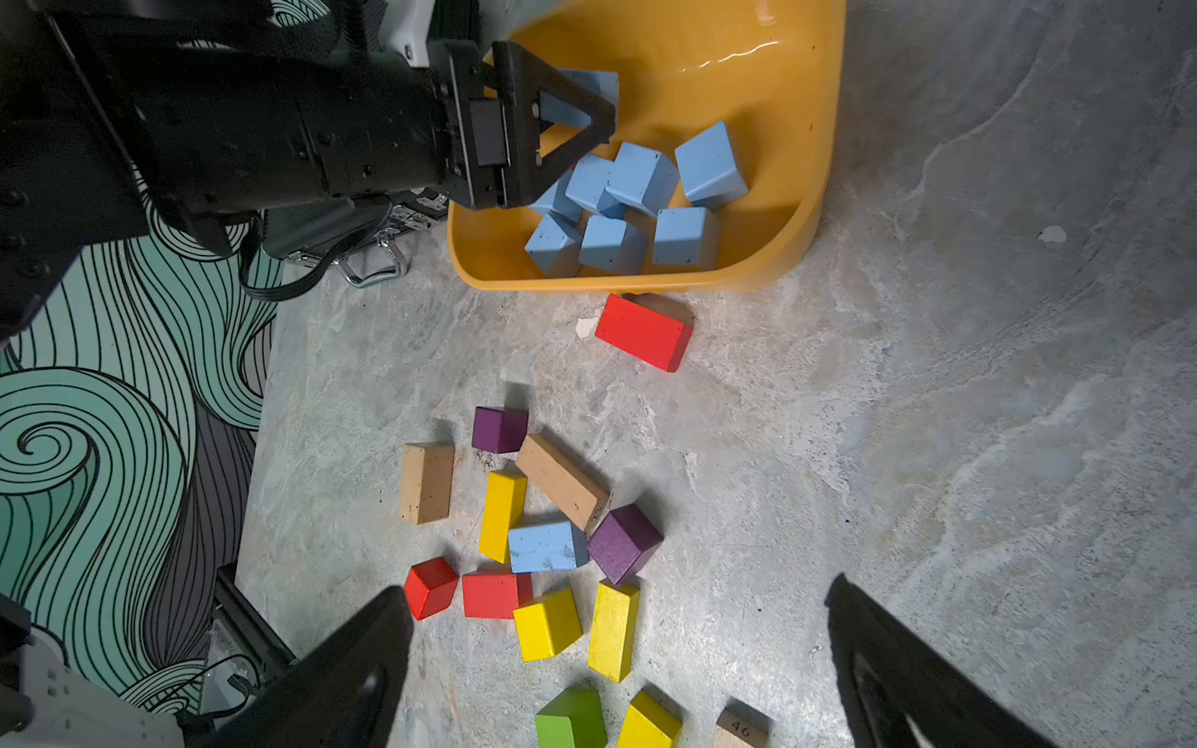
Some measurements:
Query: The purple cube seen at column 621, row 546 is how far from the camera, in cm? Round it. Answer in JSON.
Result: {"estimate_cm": 24}
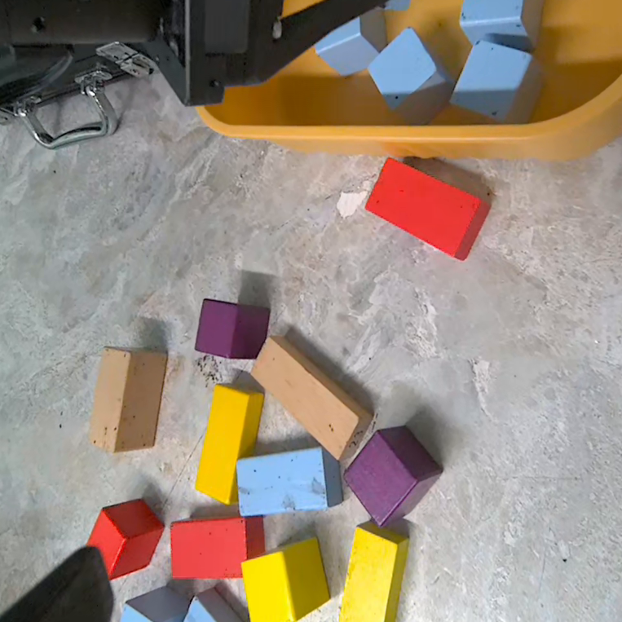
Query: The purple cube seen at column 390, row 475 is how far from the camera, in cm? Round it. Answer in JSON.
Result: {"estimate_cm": 25}
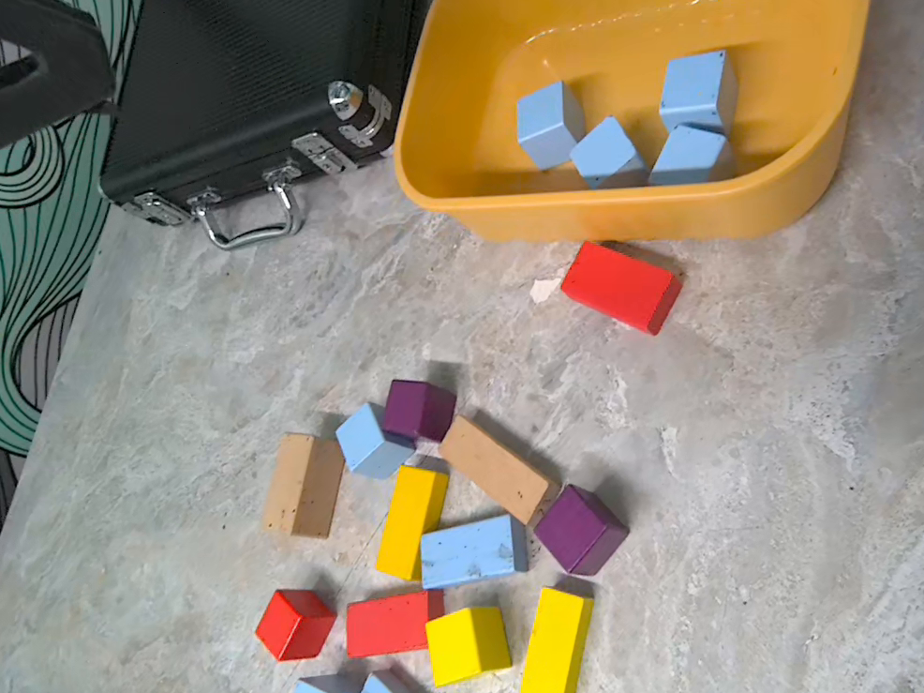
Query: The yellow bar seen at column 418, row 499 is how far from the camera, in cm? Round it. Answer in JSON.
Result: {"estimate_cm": 37}
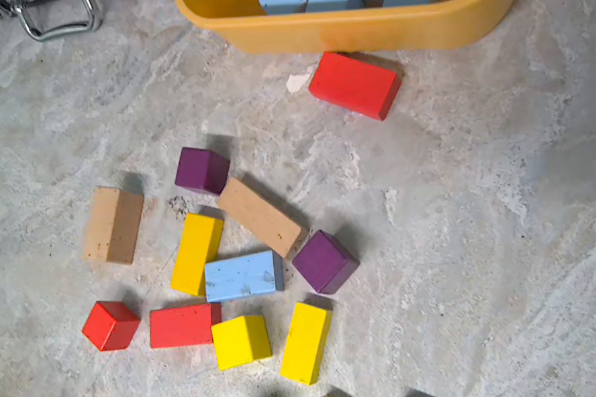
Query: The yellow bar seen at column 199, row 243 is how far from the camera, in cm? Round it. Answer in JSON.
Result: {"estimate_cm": 36}
